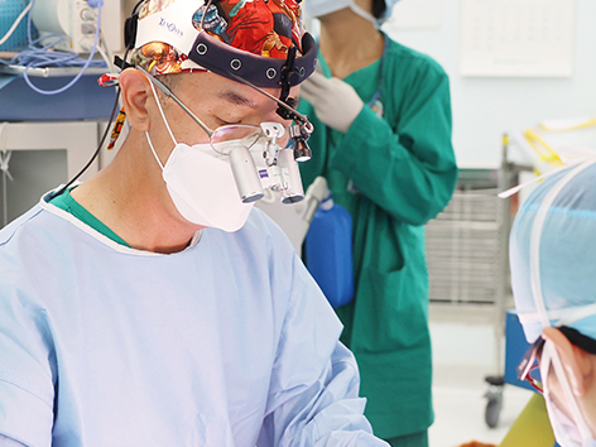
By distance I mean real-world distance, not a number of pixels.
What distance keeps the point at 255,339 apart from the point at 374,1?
135 cm

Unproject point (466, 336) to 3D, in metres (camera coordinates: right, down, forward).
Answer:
(0.75, 0.50, 4.65)

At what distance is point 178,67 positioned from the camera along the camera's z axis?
4.72ft

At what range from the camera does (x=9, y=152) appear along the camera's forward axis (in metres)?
2.00

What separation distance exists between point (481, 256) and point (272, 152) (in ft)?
10.7

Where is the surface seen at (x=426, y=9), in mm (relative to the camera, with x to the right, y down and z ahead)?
(554, -921, 4589)

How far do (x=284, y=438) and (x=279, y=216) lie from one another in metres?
0.73

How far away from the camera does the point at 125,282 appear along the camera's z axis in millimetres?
1441

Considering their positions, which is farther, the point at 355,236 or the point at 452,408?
the point at 452,408

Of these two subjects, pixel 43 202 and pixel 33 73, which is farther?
pixel 33 73

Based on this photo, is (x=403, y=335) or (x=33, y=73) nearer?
(x=33, y=73)

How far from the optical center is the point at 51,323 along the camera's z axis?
4.39 feet

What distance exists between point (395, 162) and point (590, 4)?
2405 mm

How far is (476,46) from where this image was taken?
15.0 ft

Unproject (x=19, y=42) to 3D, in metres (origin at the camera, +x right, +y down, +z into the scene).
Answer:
(-0.52, -0.34, 2.01)

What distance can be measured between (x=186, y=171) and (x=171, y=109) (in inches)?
3.5

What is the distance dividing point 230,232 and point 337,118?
848 millimetres

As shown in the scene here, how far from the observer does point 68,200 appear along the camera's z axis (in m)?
1.49

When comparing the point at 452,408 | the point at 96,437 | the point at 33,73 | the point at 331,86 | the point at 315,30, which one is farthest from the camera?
the point at 452,408

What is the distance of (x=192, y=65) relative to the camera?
4.70 ft

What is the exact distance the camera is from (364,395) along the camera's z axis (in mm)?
2493

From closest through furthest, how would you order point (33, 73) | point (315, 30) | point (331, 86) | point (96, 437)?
point (96, 437) → point (33, 73) → point (331, 86) → point (315, 30)

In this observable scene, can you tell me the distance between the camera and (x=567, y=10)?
14.6 feet
